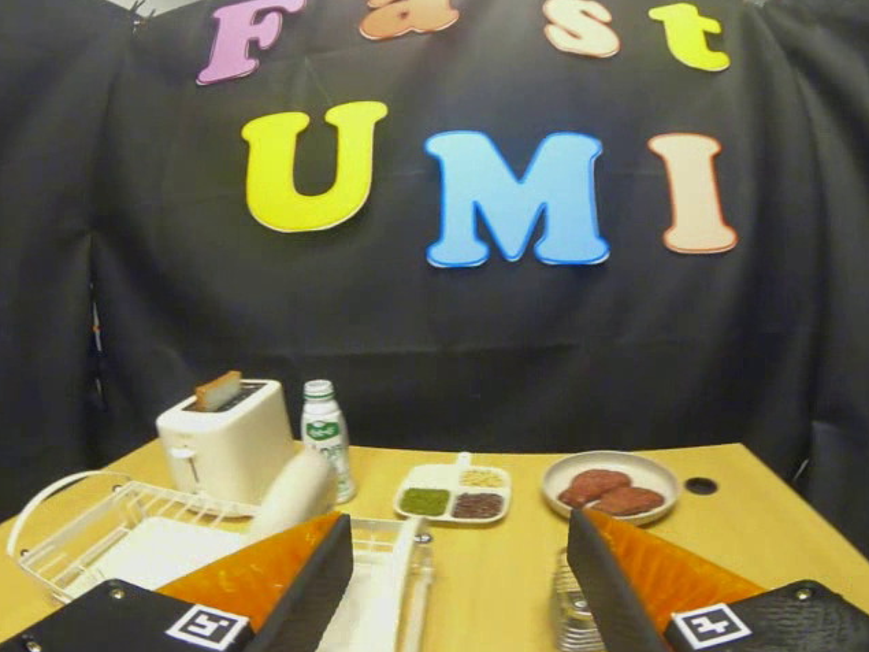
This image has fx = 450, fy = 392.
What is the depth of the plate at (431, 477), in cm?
60.4
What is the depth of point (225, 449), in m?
0.469
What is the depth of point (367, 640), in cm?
28.9
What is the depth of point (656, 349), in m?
0.854
